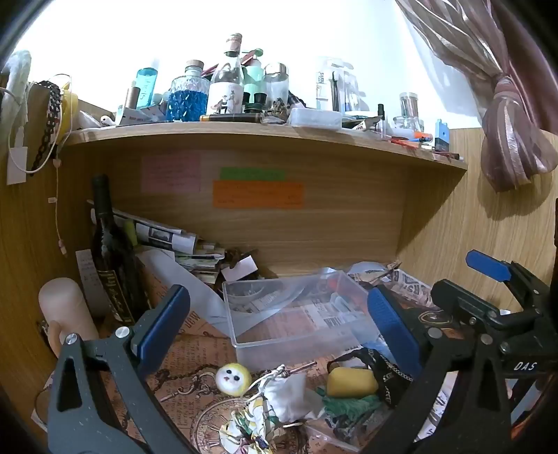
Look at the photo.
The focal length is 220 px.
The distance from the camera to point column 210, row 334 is 31.4 centimetres.
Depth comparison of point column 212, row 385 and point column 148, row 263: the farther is point column 148, row 263.
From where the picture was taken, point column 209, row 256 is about 38.7 centimetres away.
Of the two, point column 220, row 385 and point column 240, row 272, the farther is point column 240, row 272.
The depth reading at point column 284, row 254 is 52.2 centimetres.
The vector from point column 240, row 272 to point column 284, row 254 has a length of 13.2 centimetres.
